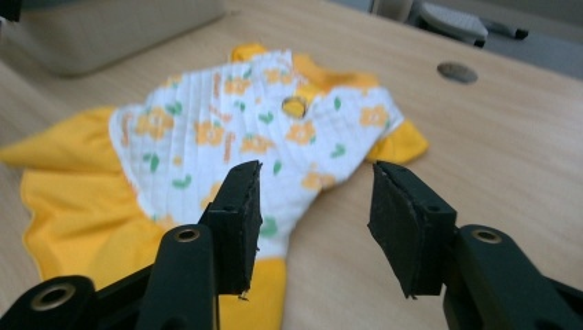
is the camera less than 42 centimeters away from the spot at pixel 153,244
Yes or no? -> Yes.
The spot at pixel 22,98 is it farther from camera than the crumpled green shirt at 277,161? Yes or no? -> I can't tell, because I don't see any crumpled green shirt.
